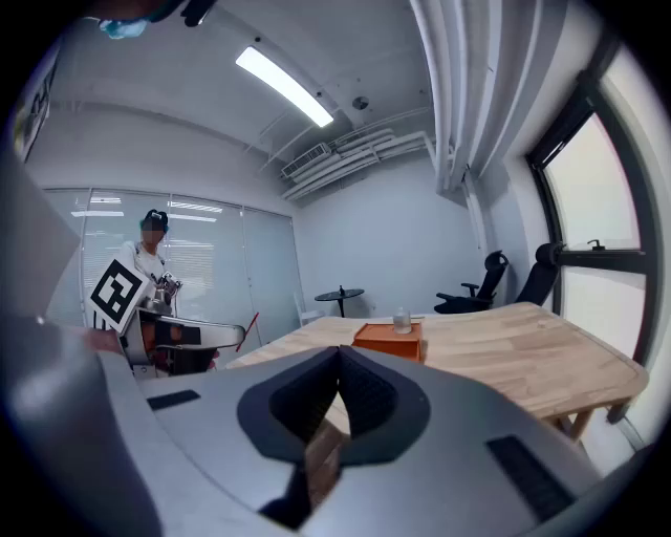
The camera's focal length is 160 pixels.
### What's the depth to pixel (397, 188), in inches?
88.6 in

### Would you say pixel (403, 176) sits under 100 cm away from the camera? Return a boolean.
false

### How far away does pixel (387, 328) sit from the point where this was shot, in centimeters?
61.2 cm

